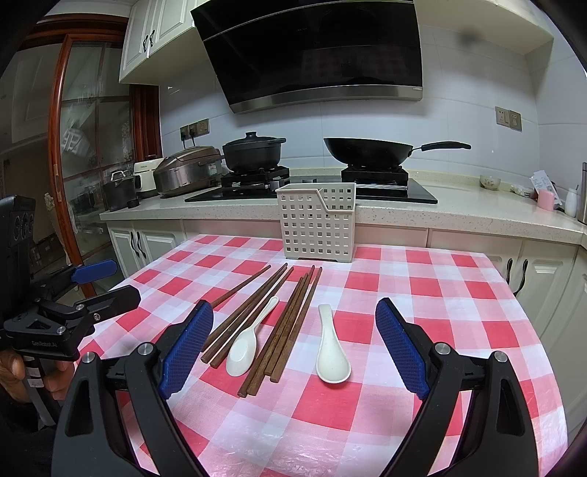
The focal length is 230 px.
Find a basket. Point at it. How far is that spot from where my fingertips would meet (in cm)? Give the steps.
Where the fingertips would meet: pixel (296, 305), depth ≈ 12.9 cm
Basket: pixel (316, 214), depth ≈ 42.2 cm
Forward = object depth − fingertip depth = 42.2 − 12.9 = 29.3 cm
Right of the fingertips ≈ 4.0 cm
Down from the fingertips ≈ -8.9 cm
Straight-line distance = √(forward² + right² + down²) = √(29.3² + 4.0² + (-8.9)²) = 30.9 cm
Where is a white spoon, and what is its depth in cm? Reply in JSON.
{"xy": [241, 355], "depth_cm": 22.5}
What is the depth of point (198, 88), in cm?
108.1
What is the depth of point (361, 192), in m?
0.596
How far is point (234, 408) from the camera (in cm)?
17.4
